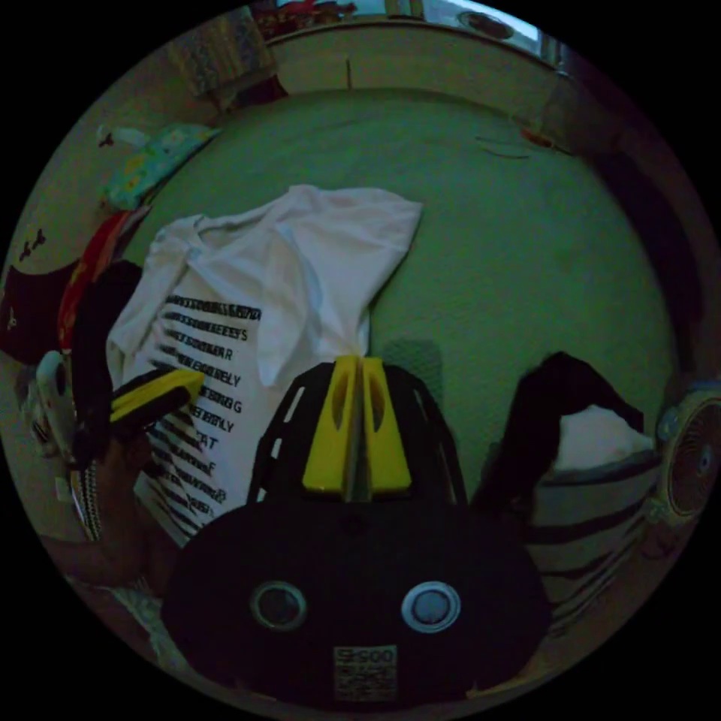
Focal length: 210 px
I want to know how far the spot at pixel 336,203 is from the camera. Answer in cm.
24.0 cm
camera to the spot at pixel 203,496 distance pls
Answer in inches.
8.2 in
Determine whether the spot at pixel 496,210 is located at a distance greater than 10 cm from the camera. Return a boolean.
true
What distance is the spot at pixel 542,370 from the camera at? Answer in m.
0.189 m
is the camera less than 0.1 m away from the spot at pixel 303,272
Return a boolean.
false
